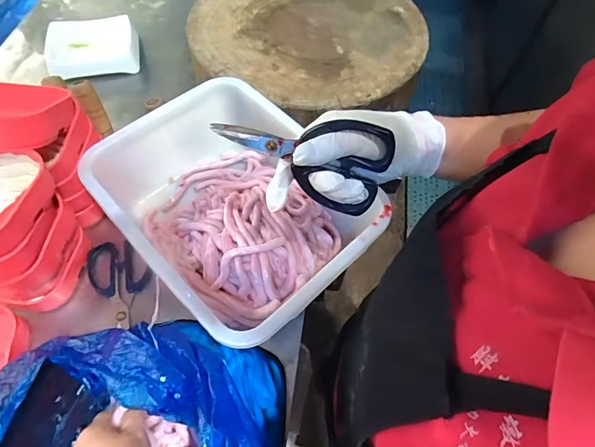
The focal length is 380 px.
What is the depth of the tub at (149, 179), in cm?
50.6
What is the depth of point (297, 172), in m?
0.361
